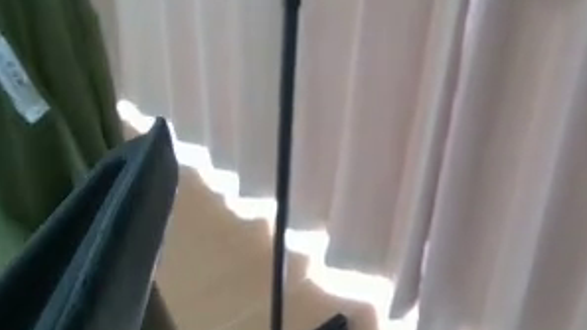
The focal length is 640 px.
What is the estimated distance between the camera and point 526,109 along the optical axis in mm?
927

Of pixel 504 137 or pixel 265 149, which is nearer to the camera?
pixel 504 137

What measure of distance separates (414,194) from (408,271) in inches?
6.64

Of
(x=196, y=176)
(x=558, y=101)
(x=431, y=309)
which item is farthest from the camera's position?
(x=196, y=176)

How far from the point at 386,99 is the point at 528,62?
0.257m

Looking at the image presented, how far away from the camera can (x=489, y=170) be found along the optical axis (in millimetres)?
998

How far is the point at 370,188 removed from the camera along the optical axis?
1178mm

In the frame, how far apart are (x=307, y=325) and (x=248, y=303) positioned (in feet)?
0.427

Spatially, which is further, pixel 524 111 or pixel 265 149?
pixel 265 149

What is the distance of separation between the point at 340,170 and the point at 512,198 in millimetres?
326

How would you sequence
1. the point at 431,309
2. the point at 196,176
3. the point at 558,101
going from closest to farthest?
the point at 558,101, the point at 431,309, the point at 196,176

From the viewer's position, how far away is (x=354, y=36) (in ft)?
3.442

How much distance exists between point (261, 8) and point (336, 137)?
0.266 metres

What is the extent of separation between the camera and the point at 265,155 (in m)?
1.371

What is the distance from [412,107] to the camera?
1.064 metres

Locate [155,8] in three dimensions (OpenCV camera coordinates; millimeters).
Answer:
(-288, -332, 1430)

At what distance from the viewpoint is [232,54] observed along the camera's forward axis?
1309mm

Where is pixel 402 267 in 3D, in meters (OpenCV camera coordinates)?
(0.208, 0.194, 1.209)

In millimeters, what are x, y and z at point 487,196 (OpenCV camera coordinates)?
(314, 51, 1021)

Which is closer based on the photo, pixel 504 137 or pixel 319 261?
pixel 504 137

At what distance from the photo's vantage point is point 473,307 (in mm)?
1146

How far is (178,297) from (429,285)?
514 mm

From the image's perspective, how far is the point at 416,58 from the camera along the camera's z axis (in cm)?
101.9
